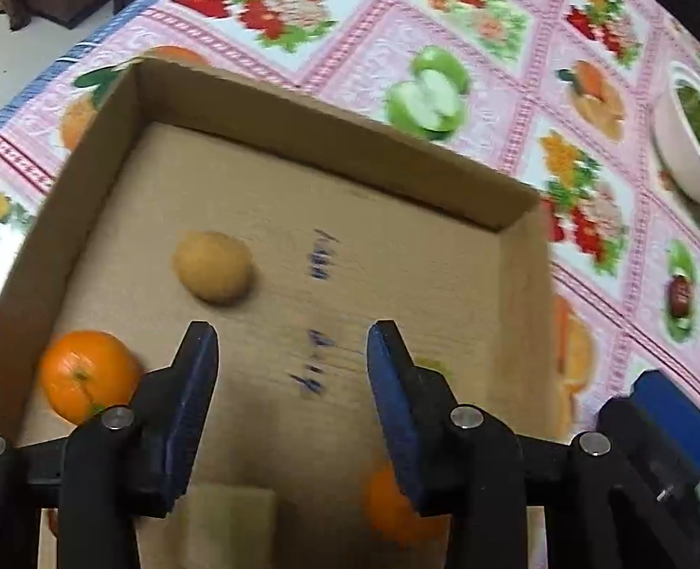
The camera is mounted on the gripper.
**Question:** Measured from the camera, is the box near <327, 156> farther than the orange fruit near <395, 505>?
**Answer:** yes

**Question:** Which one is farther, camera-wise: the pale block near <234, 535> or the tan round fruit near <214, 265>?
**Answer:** tan round fruit

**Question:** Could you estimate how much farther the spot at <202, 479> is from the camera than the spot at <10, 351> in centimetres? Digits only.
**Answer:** 2.8

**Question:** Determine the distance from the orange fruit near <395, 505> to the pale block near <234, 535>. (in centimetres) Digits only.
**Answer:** 5.5

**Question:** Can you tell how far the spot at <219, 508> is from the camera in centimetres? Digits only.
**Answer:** 12.2

